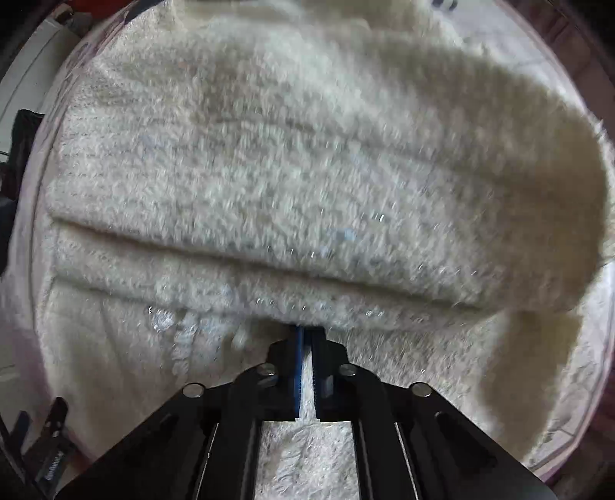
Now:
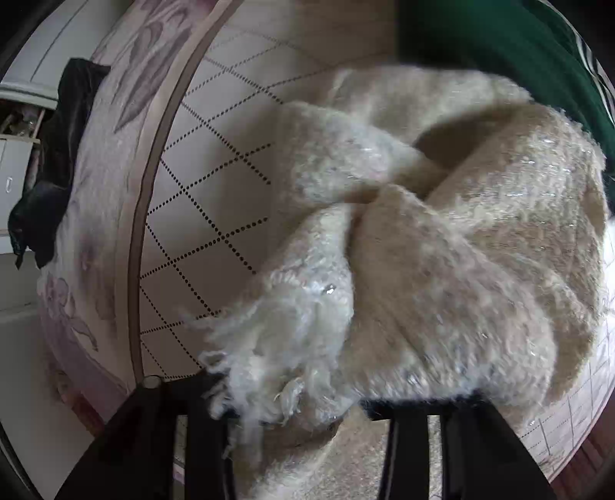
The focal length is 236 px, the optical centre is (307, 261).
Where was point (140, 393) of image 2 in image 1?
on the gripper
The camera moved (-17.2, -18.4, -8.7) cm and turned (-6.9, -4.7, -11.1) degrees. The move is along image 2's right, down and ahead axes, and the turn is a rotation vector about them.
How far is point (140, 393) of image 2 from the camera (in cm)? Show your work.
Same point in image 1: it moves with the camera, so can't triangulate
Estimated depth ≈ 6.2 cm
